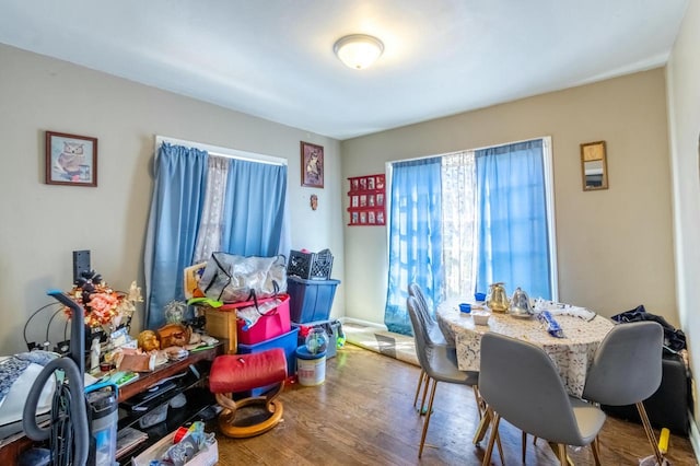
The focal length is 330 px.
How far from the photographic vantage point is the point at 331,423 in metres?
2.20

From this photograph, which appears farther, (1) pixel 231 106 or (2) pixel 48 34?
(1) pixel 231 106

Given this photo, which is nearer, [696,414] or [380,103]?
[696,414]

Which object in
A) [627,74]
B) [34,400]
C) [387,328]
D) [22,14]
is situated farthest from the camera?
[387,328]

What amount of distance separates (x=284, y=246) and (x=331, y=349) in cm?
114

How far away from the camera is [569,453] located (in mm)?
1869

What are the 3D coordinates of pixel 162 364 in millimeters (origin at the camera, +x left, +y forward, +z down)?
(1162, 2027, 817)

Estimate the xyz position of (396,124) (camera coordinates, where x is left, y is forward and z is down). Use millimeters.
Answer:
(-525, 3699, -1230)

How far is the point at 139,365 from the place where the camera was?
6.38 feet

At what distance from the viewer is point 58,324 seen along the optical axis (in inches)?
84.4

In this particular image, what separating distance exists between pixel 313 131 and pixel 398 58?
1.89m

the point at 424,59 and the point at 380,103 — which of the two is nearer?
the point at 424,59

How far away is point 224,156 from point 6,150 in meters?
1.41

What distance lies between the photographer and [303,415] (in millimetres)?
2305

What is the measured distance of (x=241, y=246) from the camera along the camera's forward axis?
3.08m

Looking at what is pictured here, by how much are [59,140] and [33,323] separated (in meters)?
1.17

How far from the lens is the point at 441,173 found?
3475mm

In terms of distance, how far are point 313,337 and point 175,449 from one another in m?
1.29

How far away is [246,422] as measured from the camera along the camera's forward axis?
222 cm

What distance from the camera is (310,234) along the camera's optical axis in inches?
152

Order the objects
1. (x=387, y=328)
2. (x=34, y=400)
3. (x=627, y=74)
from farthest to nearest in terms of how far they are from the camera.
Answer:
(x=387, y=328), (x=627, y=74), (x=34, y=400)

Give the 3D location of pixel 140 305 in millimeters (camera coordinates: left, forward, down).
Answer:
(1603, 2504, 557)

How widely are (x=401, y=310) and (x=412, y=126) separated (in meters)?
2.10
